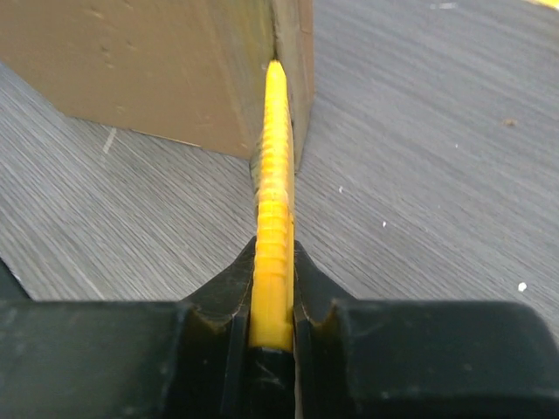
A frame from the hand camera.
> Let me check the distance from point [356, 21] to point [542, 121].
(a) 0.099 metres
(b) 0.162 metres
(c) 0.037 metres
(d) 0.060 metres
b
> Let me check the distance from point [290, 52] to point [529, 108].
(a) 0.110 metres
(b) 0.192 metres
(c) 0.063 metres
b
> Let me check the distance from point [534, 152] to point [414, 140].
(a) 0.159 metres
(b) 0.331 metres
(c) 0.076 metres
c
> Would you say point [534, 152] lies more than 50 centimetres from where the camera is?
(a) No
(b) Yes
a
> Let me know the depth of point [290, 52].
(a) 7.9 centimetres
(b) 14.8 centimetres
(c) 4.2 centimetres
b
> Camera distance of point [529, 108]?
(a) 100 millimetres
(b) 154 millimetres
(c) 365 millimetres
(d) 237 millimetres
d
